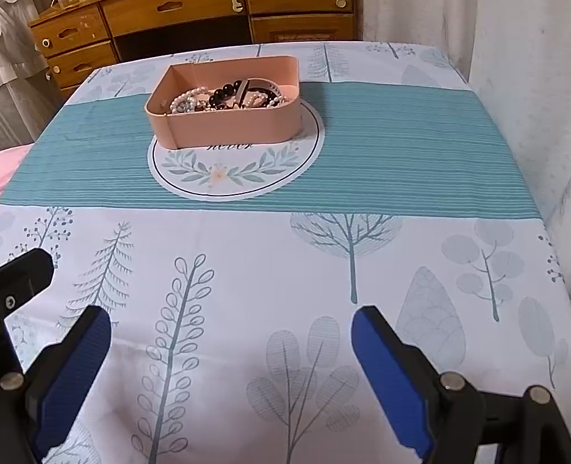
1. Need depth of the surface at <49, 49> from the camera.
Approx. 95.5 cm
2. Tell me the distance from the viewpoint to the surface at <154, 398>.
Approx. 21.6 cm
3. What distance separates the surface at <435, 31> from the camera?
Approx. 56.0 cm
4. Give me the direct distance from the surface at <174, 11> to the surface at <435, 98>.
Approx. 91.2 cm
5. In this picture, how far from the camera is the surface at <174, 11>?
Approx. 90.9 cm
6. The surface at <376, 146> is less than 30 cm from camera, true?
Nope
